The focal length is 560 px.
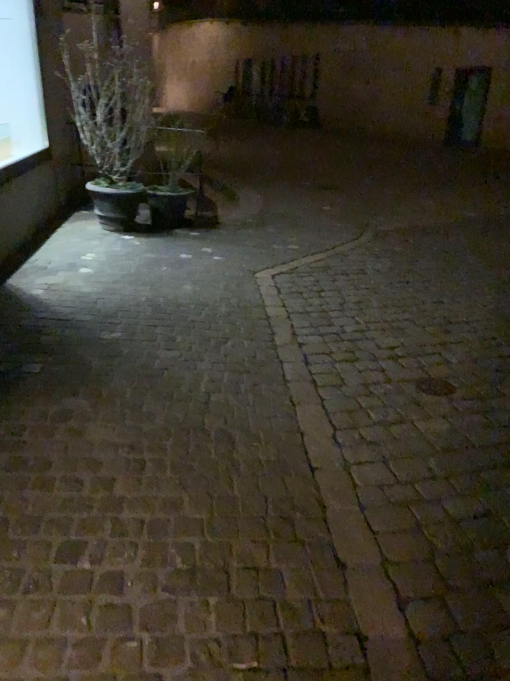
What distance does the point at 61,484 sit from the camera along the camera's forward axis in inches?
78.0

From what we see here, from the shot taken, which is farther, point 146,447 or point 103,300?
point 103,300

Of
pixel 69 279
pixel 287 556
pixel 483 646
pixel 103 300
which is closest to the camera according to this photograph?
pixel 483 646

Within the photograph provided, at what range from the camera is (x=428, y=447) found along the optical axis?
238cm

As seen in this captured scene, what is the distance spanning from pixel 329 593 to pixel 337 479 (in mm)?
547

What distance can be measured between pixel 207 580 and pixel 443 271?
3804 mm

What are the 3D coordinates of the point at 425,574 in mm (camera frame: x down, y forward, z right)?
(746, 1745, 529)

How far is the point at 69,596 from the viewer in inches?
61.6

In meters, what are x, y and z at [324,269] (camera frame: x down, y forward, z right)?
(-0.55, 4.79, 0.60)

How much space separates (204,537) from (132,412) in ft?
2.63

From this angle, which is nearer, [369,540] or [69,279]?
[369,540]

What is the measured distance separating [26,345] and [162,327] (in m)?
0.76

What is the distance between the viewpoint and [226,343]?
3.23 metres

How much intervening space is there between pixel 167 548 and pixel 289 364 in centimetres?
146

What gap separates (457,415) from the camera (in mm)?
2631

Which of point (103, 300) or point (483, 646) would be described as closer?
point (483, 646)

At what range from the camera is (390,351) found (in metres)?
3.28

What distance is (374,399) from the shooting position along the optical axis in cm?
275

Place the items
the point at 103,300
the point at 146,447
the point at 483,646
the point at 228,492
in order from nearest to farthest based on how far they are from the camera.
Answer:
the point at 483,646, the point at 228,492, the point at 146,447, the point at 103,300

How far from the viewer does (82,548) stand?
5.67ft

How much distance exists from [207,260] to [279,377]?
85.0 inches

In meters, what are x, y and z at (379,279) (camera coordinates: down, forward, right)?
(-0.43, 4.56, 1.02)

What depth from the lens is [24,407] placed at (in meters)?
2.41
